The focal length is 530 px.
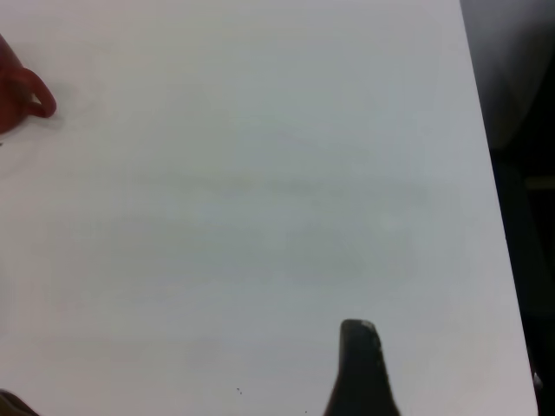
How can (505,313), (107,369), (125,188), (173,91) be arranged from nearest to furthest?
1. (107,369)
2. (505,313)
3. (125,188)
4. (173,91)

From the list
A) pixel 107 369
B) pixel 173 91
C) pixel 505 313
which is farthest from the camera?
pixel 173 91

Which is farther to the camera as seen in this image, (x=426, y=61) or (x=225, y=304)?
(x=426, y=61)

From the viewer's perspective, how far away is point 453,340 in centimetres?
46.9

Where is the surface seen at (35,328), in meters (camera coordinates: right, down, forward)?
(-0.202, 0.100, 0.456)

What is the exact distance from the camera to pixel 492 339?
47.1 centimetres

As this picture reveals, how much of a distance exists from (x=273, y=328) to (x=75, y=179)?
0.248 meters

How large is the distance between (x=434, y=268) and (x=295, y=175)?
0.543 ft

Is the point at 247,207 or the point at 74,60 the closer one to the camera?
the point at 247,207

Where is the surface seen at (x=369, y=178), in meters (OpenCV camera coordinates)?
(0.101, -0.035, 0.549)

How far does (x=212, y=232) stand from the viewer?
510 millimetres

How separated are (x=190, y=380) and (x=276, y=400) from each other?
73 millimetres

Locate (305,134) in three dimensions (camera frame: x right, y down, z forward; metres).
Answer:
(0.036, -0.085, 0.574)

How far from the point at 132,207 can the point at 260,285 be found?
0.490ft

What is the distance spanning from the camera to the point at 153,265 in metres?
0.490

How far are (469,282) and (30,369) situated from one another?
0.393 meters

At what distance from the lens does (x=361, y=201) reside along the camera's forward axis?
1.757 feet

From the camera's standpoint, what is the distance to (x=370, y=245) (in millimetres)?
511

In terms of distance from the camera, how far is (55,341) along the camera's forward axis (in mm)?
451

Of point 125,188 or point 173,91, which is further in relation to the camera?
point 173,91

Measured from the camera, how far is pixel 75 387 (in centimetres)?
43.4

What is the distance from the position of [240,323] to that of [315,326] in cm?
6.6

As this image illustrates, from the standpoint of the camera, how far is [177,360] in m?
0.449
